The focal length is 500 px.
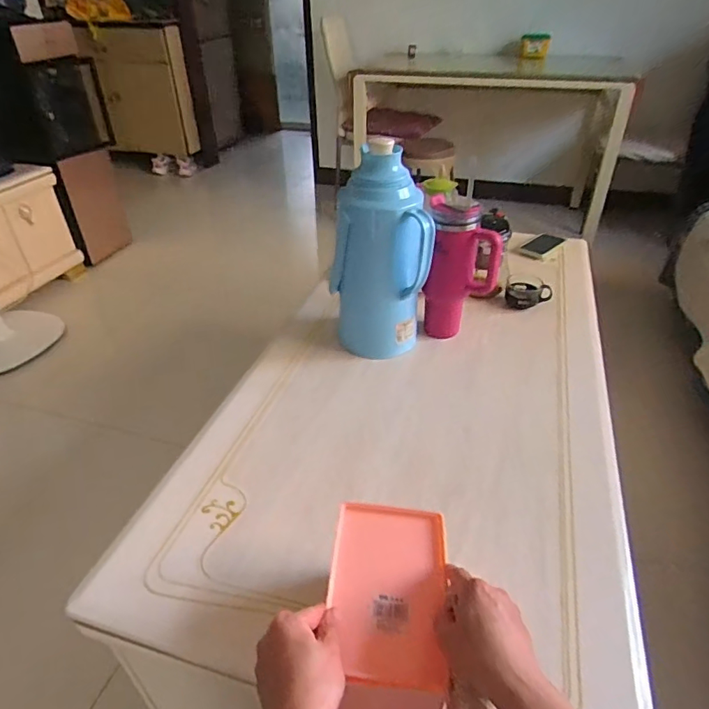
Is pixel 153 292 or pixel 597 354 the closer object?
pixel 597 354

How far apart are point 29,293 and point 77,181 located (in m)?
0.50

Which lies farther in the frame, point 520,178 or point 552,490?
point 520,178

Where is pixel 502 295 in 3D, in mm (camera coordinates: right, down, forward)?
(326, -130, 1104)

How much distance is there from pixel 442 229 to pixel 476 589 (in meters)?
0.63

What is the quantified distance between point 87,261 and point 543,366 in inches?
80.97

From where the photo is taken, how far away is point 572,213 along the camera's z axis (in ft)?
8.42

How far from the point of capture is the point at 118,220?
7.557ft

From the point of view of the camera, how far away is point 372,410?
33.34 inches

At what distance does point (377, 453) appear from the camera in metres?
0.77

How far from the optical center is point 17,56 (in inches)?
70.29

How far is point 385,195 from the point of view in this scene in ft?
2.64

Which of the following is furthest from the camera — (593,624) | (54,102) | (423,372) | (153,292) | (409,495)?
(153,292)

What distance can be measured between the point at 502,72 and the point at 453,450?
88.43 inches

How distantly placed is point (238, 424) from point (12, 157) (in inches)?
68.55

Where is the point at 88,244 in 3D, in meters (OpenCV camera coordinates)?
(-1.173, -0.485, 2.209)

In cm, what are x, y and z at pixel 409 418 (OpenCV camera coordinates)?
(9.1, 10.7, 83.5)

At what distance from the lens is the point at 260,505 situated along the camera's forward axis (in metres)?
0.69

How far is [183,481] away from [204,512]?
6.9cm

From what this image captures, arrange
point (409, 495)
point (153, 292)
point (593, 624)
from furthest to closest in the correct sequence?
point (153, 292), point (409, 495), point (593, 624)

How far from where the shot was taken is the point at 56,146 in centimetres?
197.1

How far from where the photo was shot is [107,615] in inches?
22.90

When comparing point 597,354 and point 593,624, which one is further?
point 597,354
